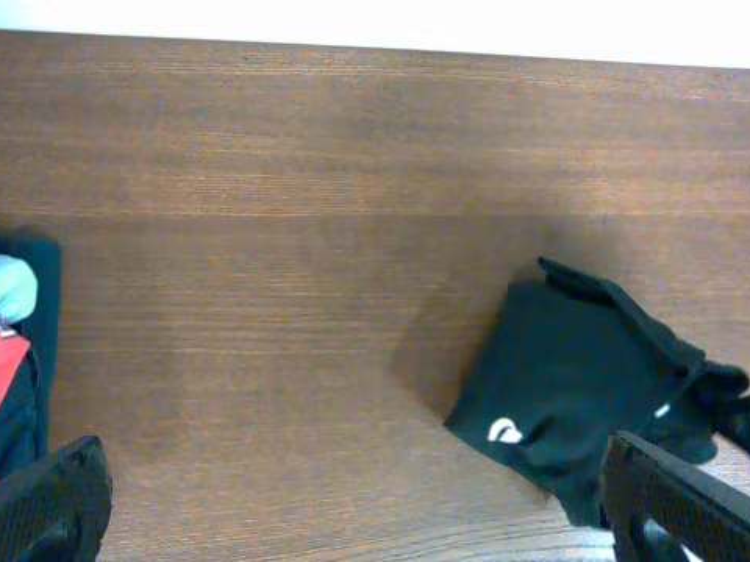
I need to center on the dark cloth at (585, 367). Shift left or right? Format: JSON

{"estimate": "right"}

Along the viewing direction, how far away is the dark cloth at (585, 367)? Measure in inches. Format: JSON

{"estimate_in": 13.6}

